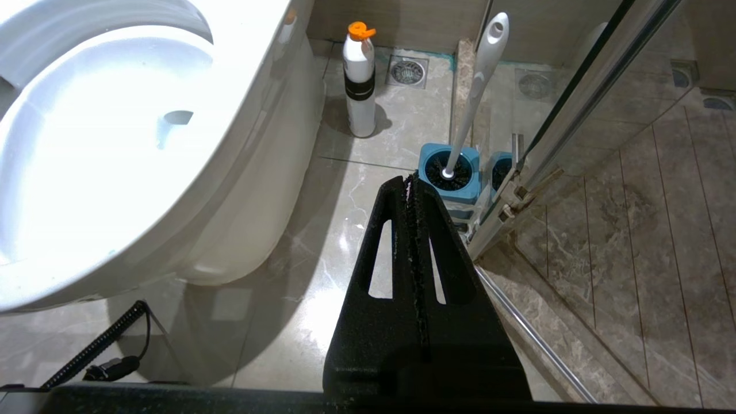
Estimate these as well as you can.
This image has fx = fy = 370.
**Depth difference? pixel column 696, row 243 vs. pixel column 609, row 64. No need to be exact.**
That's about 431mm.

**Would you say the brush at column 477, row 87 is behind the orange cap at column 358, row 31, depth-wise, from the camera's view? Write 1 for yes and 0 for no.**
0

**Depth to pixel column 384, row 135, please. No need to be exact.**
It's roughly 835mm from the lens.

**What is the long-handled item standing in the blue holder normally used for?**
Scrubbing the toilet

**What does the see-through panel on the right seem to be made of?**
Glass

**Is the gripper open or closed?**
Closed

